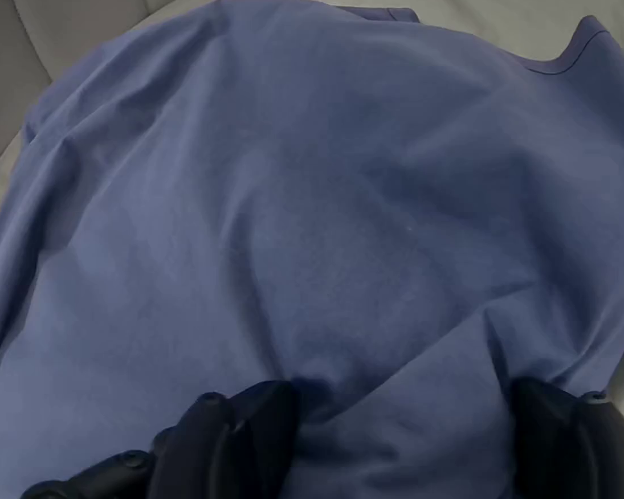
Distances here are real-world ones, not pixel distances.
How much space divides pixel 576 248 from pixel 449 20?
205 millimetres

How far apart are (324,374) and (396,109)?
11.1cm

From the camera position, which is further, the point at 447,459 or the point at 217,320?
the point at 217,320

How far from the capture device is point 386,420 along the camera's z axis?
0.09 meters

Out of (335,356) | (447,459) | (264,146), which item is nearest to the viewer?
(447,459)

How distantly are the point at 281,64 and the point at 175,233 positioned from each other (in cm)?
10.2

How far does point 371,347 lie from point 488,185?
2.95 inches

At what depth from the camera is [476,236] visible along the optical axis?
11.1cm

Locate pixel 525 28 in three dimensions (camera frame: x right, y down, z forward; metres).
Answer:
(0.159, -0.186, 0.182)

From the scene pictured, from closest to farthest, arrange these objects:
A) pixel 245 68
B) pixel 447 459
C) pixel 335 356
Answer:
pixel 447 459, pixel 335 356, pixel 245 68

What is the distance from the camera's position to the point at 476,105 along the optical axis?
0.12 metres

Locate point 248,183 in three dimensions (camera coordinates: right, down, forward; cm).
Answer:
(-2.8, -2.8, 14.0)

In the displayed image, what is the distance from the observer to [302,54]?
6.08 inches

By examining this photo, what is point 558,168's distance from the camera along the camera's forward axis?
0.317 ft

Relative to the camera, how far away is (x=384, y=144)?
0.419ft

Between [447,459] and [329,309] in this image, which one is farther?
[329,309]

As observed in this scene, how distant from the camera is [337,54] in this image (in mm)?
145

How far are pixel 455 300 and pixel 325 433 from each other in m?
0.07

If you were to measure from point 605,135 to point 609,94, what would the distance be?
0.03 metres

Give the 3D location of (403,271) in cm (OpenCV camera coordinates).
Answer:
(3.2, 0.8, 11.3)

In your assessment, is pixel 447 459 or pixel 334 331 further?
pixel 334 331

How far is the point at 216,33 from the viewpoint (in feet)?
0.63

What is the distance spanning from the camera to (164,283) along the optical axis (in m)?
0.14
